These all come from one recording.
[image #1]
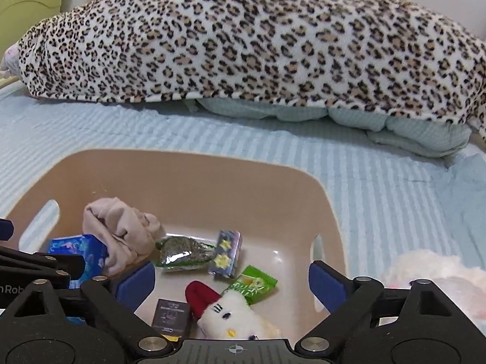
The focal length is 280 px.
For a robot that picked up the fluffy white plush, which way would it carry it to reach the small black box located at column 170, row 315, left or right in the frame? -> Left
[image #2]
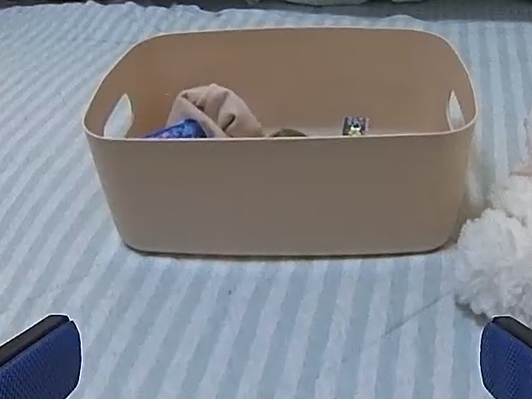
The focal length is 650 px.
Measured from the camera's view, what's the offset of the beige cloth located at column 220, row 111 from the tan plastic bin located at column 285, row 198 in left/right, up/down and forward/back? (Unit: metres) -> Left by 0.059 meters, then up by 0.072 meters, then forward by 0.115 meters
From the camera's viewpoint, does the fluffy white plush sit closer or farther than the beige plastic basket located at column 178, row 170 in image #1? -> Closer
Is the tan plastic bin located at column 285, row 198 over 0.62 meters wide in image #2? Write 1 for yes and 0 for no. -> 0
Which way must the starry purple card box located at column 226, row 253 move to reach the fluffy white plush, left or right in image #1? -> Right
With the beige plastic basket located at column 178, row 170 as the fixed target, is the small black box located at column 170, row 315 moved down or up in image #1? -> Up
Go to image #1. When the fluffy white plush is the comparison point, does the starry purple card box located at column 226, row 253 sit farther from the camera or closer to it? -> Farther
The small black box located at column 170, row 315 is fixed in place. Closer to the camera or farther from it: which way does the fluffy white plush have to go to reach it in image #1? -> Farther
